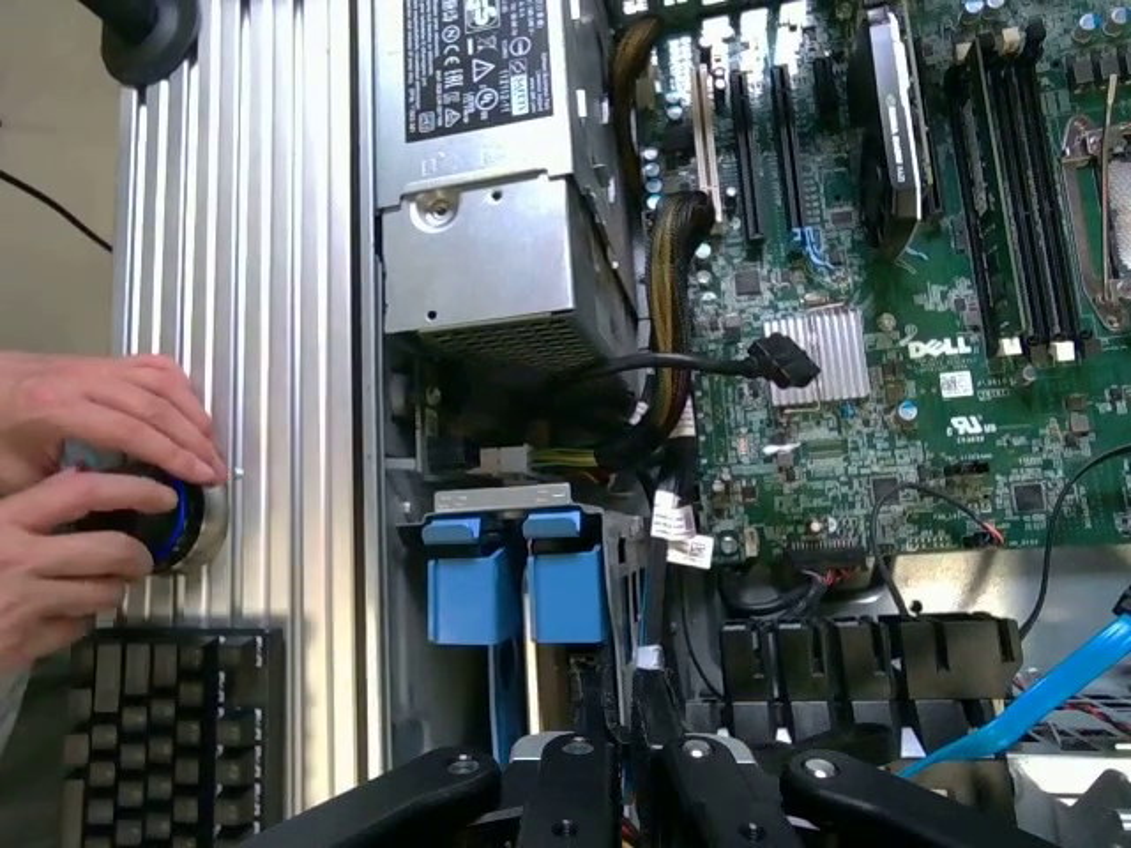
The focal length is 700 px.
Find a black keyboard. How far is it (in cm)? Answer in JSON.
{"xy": [158, 726], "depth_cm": 37.3}
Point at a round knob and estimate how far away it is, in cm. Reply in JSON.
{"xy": [177, 527], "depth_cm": 39.6}
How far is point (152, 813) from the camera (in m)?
0.366
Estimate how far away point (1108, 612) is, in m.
0.302
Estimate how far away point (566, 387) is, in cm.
28.5
